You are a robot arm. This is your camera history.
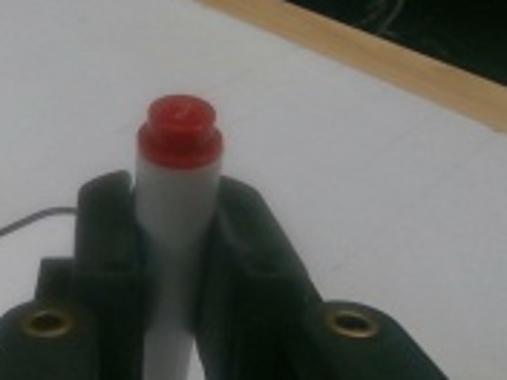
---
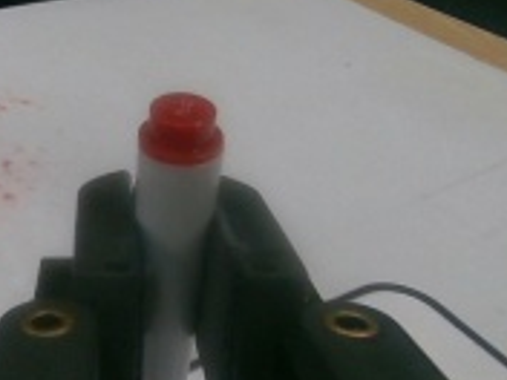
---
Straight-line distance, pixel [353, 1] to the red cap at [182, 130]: 433 millimeters.
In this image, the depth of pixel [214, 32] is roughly 408 millimeters.
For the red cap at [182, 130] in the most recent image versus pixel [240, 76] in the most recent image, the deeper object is pixel [240, 76] in the most recent image.
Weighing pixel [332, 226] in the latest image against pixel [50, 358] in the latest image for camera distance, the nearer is pixel [50, 358] in the latest image.
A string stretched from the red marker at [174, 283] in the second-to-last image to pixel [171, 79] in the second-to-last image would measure 264 millimeters.
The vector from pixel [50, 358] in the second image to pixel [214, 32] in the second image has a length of 365 millimeters.
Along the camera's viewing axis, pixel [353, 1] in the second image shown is 486 millimeters out.
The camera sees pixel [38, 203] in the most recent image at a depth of 246 millimeters.
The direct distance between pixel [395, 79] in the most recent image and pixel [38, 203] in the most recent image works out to 229 millimeters.
